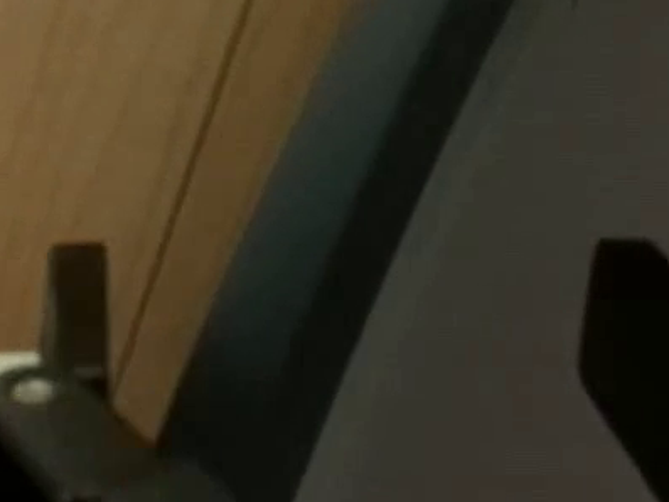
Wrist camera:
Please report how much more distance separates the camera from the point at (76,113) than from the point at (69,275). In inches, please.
1.4 in
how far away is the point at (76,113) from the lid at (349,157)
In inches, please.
1.9 in
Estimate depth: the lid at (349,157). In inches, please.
6.5 in
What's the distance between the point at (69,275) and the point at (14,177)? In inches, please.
1.8 in
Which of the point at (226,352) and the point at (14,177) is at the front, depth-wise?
The point at (226,352)
